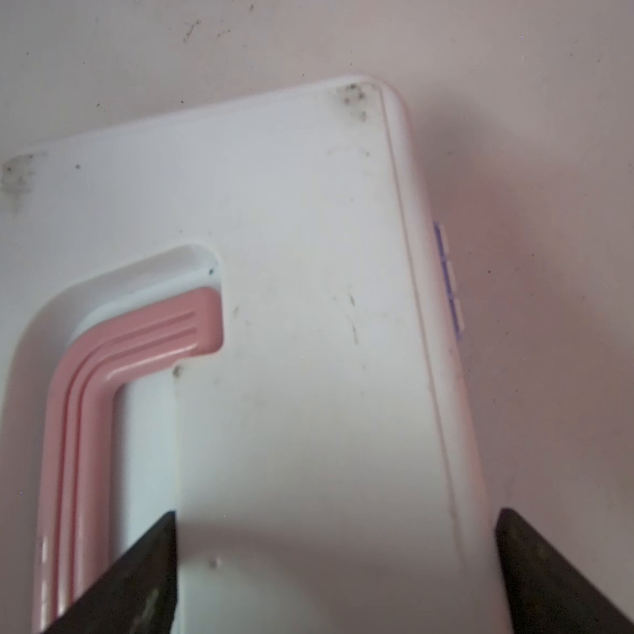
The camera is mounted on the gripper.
Where's the long pink handle relative to the claw, left or right? Left.
What is the depth gap between the gripper fingertips and the long pink handle, along the approach direction only? Answer in centimetres. 3.0 centimeters.
The long pink handle: how far above or below the gripper axis, as the wrist camera sees it? Answer in centimetres. 3.6 centimeters up.
